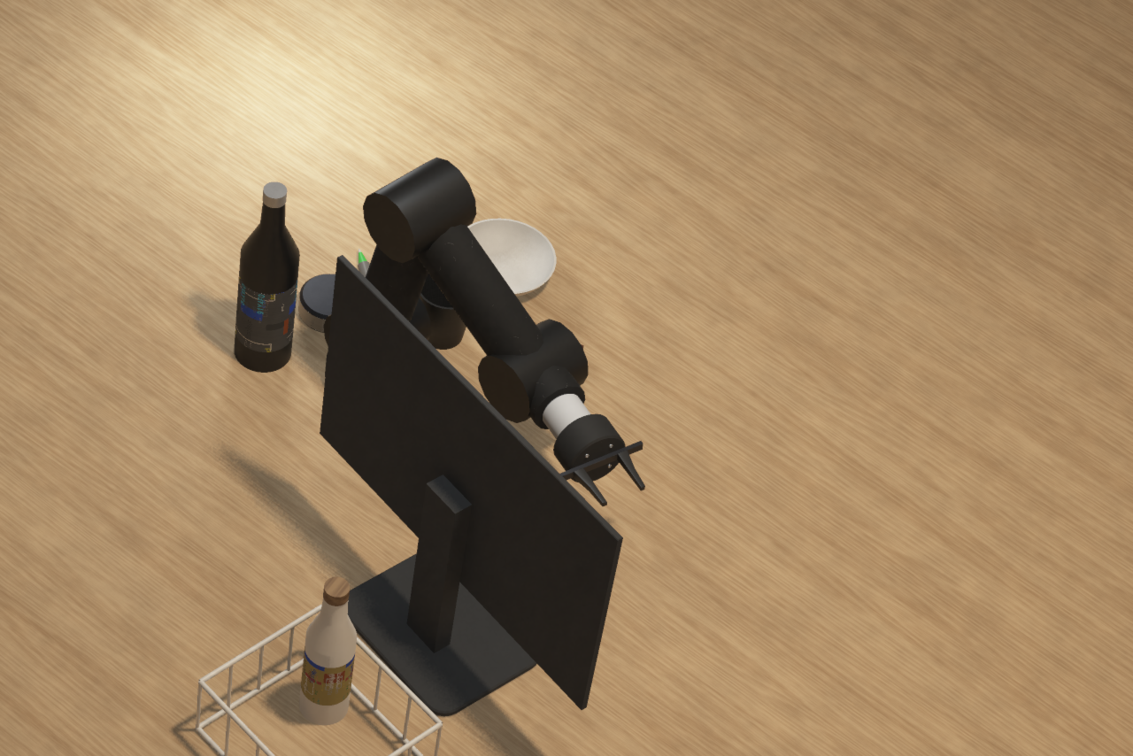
Tell me how far into the scene pixel 474,24 sits, measured from the camera. Reply in plain English. The depth is 4.67 metres.
distance from camera to the monitor at pixel 470,513? Reply in plain English. Somewhere near 3.70 metres.
The bowl at pixel 516,252 — depth? Reply in plain English. Estimated at 4.36 metres.
Of the two, pixel 594,555 and pixel 530,274, which is closest to the camera? Reply in plain English. Pixel 594,555 is nearer the lens.
Straight-line distance, pixel 530,274 to the bowl at pixel 516,252? Reply in plain English. ~0.04 metres
Depth reading at the bottle at pixel 267,289? Reply in plain English. It's about 4.04 metres away.
Distance of the bottle at pixel 267,289 relative to the monitor at pixel 470,513? Reply in plain English. 0.51 metres
What distance is pixel 627,457 from the camera at? Reply in plain English. Pixel 627,457 sits about 3.90 metres away.
